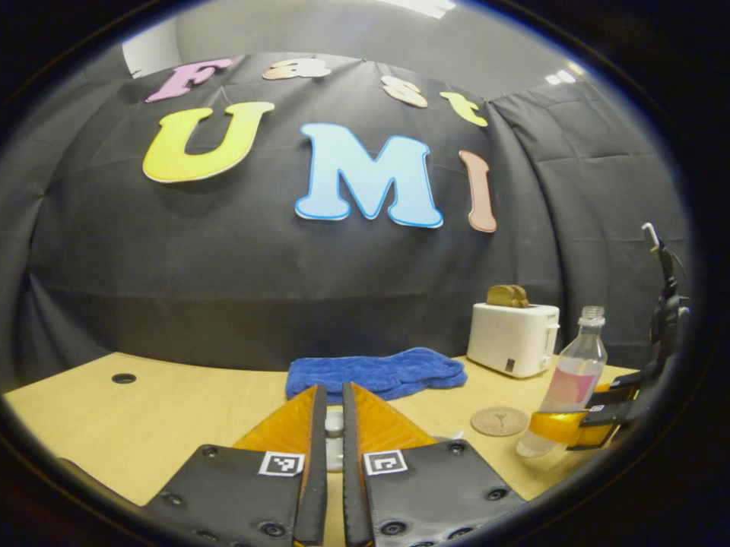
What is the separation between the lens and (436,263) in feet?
2.048

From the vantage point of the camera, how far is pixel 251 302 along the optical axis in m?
0.483

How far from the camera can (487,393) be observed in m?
0.377

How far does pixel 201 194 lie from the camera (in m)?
0.451

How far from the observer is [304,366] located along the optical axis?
469 mm

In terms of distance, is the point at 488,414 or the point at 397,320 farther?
the point at 397,320

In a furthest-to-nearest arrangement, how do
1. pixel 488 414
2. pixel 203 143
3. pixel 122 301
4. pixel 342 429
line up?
pixel 203 143 > pixel 122 301 > pixel 488 414 > pixel 342 429

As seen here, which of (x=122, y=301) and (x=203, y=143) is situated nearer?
(x=122, y=301)

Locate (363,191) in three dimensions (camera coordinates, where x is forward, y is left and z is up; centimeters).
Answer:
(57.8, -0.2, 23.4)

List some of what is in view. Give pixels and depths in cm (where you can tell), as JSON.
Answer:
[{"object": "white toaster", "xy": [514, 338], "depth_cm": 44.7}, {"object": "teapot lid", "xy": [334, 424], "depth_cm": 8.0}, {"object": "wooden table", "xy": [163, 410], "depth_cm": 21.9}, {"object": "blue towel", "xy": [376, 372], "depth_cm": 45.2}, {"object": "water bottle", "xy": [569, 384]}, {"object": "round coaster", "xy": [500, 420], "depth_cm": 26.1}]

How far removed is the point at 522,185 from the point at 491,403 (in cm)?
87.9

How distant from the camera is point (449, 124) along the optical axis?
720 mm

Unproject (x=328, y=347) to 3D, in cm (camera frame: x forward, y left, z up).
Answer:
(53.3, 8.0, -19.5)

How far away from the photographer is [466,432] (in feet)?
0.834

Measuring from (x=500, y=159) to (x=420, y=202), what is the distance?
1.743ft

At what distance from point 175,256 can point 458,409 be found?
0.673m

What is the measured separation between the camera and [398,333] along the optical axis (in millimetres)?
584

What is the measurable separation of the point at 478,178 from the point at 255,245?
74.1cm
